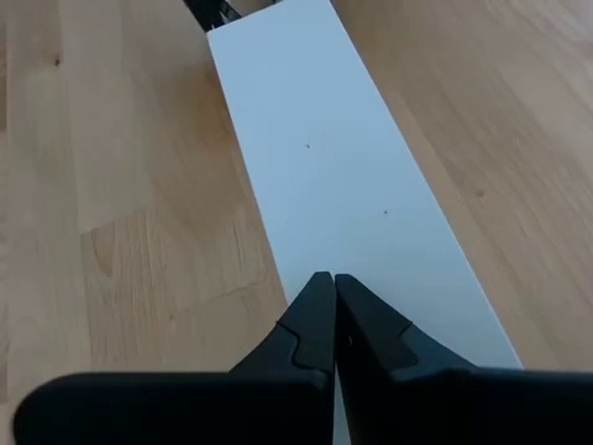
- Does the surface at (32, 308) fall at a range of less than 30 centimeters from the camera? Format: JSON
- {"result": true}
- Roughly how far is the surface at (431, 119) from the surface at (478, 116) in the actual scene, in cm? Format: JSON
- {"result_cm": 1.7}
- the surface at (513, 141) further than 6.8 centimeters from cam
Format: JSON
- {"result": true}
- i need the depth for the surface at (431, 119)
I need it in cm. Format: JSON
- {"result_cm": 15.3}
- What's the z-distance of the surface at (528, 148) from the camera, in cm? Format: JSON
- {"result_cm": 13.9}
- Where along the depth axis is the surface at (5, 424), counting from the camera, in cm? Format: JSON
- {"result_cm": 15.9}
- I want to know how far the surface at (478, 116) is from the camera. I need it in cm. Format: JSON
- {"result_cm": 14.9}
- Depth estimate for the surface at (391, 24), please. I need it in cm. Format: JSON
- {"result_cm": 17.5}
